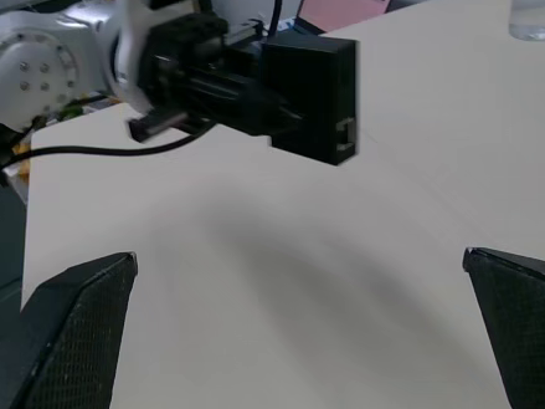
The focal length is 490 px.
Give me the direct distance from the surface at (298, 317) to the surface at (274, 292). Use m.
Roughly 0.032m.
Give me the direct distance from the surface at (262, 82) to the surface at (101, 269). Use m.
Roughly 0.175m.
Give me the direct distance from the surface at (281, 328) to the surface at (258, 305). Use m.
Roughly 0.030m.
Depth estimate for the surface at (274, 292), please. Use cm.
Roughly 38.8cm.
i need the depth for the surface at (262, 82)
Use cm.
Roughly 24.4cm.
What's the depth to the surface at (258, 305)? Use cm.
Roughly 38.1cm.
